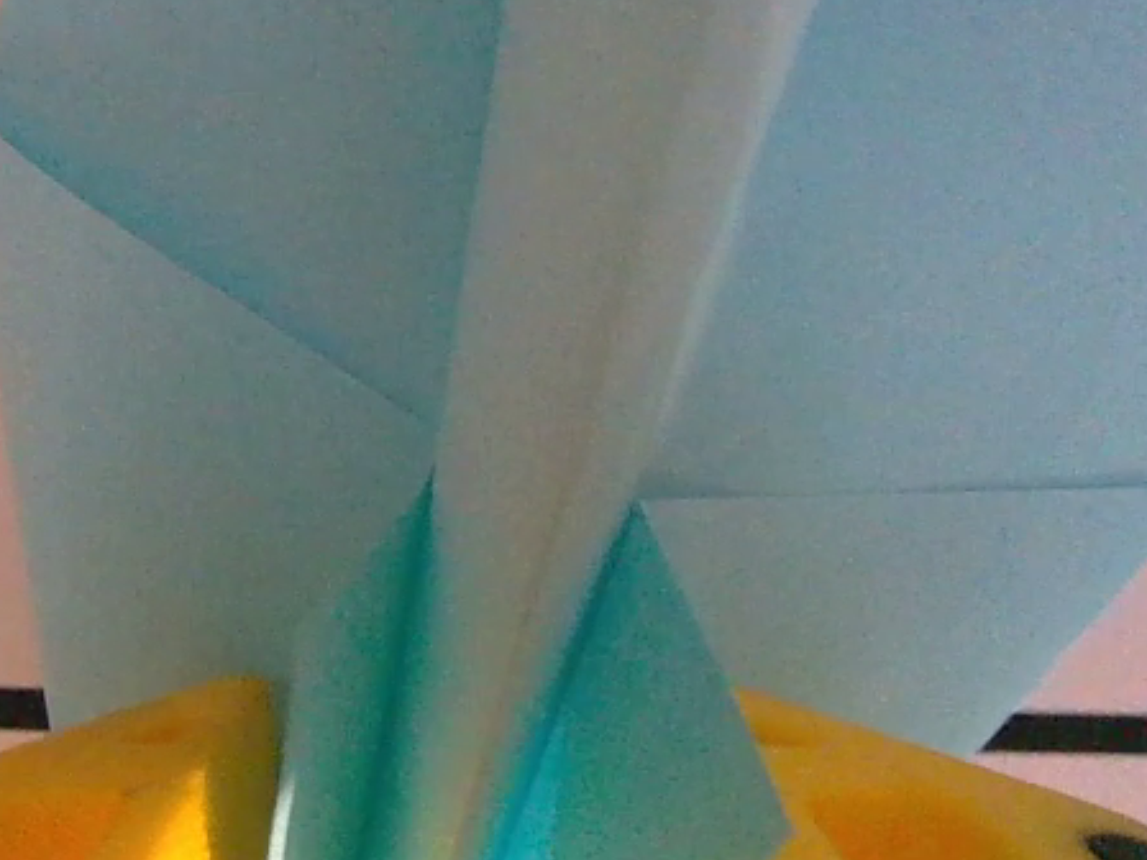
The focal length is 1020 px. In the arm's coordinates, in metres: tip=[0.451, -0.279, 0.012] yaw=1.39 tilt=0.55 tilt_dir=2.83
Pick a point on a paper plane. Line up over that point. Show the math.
Paper plane: at (608, 252)
Going straight down, the gripper lands at: (463, 727)
Offset right in the picture ≈ 0.013 m
Offset up in the picture ≈ 0.045 m
Picture right, in the arm's axes = (cos(yaw), sin(yaw)) = (cos(1.39), sin(1.39)) = (0.180, 0.984)
Picture up, in the arm's axes = (-sin(yaw), cos(yaw)) = (-0.984, 0.180)
Move = offset right · picture right + offset up · picture up = 0.013 · (0.180, 0.984) + 0.045 · (-0.984, 0.180) = (-0.042, 0.021) m
New position = tip + move = (0.451, -0.279) + (-0.042, 0.021) = (0.409, -0.258) m
Distance to move = √((-0.042)² + 0.021²) = 0.047 m
Lined up already (within 0.02 m)? 0.047 ≥ 0.02, so no
